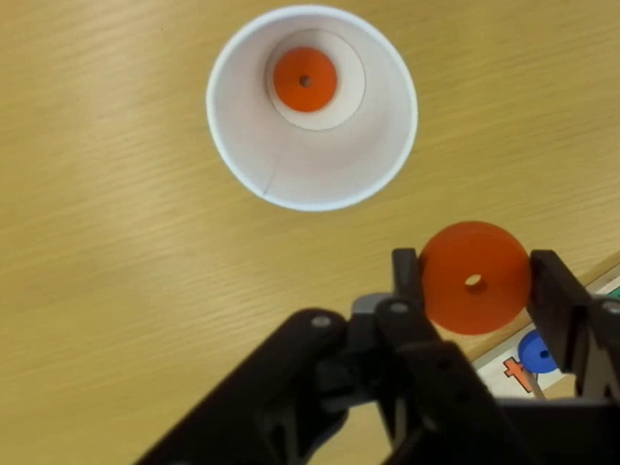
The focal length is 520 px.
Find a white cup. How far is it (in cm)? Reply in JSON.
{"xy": [316, 159], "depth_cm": 28.8}
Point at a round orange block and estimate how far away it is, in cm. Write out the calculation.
Location: (474, 264)
Edge pixels: (469, 222), (483, 333)
Apparent span = √((483 - 469)² + (333 - 222)²) = 112 px
Real span ≈ 3.6 cm
Distance = focal length · real span / apparent span = 520 · 3.6 / 112 = 16.7 cm
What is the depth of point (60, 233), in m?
0.347
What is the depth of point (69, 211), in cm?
34.2
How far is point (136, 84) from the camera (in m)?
0.315
